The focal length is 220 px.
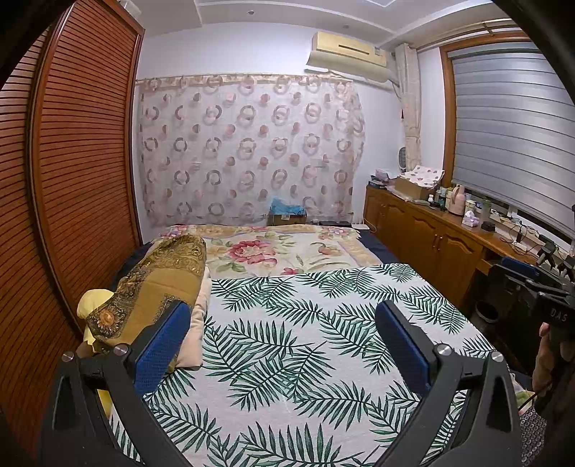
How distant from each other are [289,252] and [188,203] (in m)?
1.284

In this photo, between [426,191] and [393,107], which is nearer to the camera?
[426,191]

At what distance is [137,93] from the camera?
56.34 inches

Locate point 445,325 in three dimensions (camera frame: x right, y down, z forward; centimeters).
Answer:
(34.5, 17.6, 35.2)

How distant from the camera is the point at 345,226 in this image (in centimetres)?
219.8

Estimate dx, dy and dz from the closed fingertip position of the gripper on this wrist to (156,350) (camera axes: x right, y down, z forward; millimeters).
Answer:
(-51, 10, -58)

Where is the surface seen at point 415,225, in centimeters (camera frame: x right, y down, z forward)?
(109.0, -13.3, 158.9)

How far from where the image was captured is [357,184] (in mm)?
2224

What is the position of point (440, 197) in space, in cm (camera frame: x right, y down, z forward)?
(139.1, -39.3, 157.3)

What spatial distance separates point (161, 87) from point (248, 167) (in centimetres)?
121.8

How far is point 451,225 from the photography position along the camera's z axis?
1.221 meters

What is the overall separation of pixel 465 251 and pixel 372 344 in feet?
4.328

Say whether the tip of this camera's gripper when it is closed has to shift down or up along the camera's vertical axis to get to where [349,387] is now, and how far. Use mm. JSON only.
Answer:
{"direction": "down", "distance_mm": 165}

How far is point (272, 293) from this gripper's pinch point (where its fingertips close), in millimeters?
321

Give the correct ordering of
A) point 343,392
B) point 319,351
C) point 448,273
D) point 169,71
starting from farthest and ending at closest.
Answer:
1. point 169,71
2. point 448,273
3. point 319,351
4. point 343,392

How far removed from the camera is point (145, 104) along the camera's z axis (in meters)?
1.499

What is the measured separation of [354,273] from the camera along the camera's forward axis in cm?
53.0

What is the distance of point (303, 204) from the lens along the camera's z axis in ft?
7.213

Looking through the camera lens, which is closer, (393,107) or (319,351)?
(319,351)

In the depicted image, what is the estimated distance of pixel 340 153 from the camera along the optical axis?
205.9 cm

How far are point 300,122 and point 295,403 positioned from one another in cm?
214.7

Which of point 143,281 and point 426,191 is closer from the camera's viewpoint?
point 143,281

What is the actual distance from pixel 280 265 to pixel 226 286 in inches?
25.41

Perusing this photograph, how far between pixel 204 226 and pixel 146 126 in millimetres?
1236

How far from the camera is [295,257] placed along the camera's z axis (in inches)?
45.90

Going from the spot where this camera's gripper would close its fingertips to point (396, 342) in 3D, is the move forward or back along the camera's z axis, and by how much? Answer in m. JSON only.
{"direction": "back", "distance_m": 0.047}

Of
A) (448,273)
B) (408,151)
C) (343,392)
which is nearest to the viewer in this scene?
(343,392)
